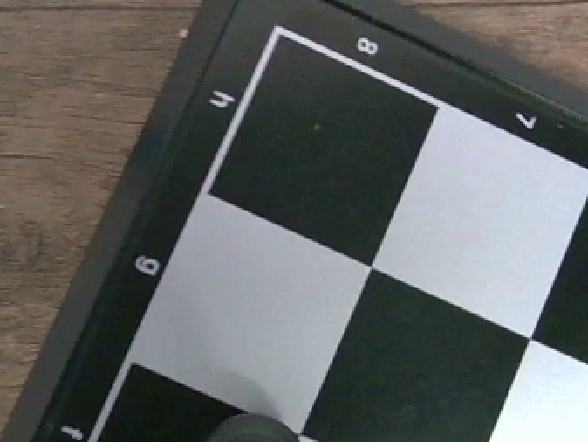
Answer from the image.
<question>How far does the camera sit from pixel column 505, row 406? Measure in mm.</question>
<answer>122</answer>
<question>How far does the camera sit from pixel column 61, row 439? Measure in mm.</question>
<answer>113</answer>
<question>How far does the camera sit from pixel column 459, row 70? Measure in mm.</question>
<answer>127</answer>
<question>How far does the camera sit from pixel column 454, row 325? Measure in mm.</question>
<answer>122</answer>
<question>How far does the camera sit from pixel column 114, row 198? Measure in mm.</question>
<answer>118</answer>
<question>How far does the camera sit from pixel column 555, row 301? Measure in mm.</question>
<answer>125</answer>
